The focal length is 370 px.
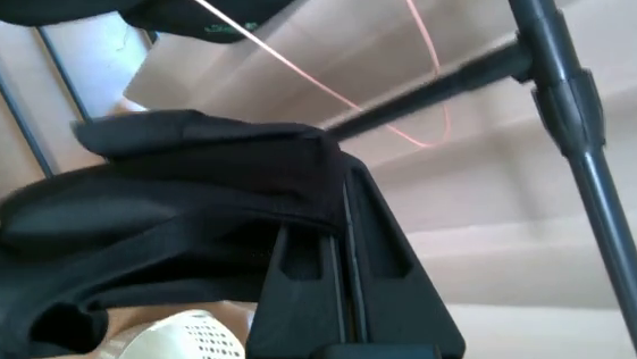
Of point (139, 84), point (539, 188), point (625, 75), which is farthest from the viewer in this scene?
point (139, 84)

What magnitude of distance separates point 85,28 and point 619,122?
1.381 m

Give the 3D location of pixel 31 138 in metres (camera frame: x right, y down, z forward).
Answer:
(-0.826, -0.119, 1.014)

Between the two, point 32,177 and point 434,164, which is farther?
point 32,177

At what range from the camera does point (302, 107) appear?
0.814 m

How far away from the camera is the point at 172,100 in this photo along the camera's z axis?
46.21 inches

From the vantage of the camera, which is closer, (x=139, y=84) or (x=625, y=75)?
(x=625, y=75)

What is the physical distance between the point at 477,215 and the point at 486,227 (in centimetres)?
2.4

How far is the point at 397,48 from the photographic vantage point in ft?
1.994

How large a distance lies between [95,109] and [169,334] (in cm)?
73.5

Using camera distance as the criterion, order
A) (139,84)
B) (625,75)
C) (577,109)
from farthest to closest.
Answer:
1. (139,84)
2. (625,75)
3. (577,109)

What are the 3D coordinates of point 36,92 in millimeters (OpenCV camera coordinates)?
(-834, -257, 1044)

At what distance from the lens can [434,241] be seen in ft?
2.264

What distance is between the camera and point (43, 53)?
1.073 m

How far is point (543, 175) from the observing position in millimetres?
519

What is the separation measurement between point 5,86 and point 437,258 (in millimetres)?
1225

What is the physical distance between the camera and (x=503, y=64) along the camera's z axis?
26.0cm

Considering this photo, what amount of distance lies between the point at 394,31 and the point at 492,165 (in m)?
0.263

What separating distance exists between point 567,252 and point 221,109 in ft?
2.658

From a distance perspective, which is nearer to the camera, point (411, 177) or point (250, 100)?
point (411, 177)

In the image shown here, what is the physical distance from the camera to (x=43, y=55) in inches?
42.22

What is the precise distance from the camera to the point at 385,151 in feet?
2.295

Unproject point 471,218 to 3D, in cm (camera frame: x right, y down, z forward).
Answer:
(25.2, 6.5, 61.5)
